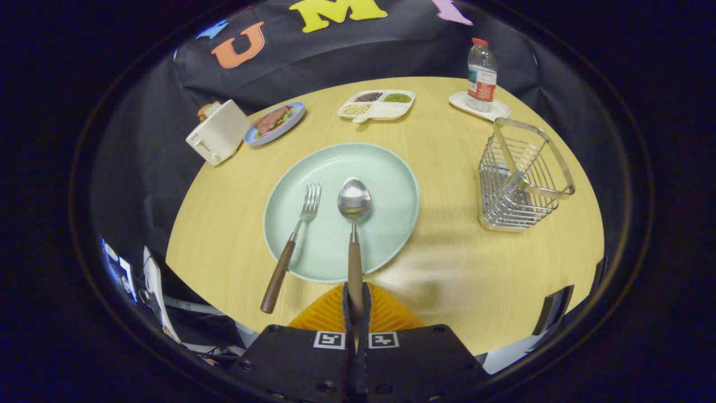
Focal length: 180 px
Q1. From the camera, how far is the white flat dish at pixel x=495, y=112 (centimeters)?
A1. 26.8 cm

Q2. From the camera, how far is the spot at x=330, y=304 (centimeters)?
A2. 10.0 cm

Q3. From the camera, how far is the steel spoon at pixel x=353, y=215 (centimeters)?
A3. 19.4 cm

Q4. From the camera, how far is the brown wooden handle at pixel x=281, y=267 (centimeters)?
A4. 15.7 cm

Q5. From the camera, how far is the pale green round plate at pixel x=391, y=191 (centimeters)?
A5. 21.7 cm

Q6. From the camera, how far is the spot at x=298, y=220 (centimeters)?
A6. 22.4 cm

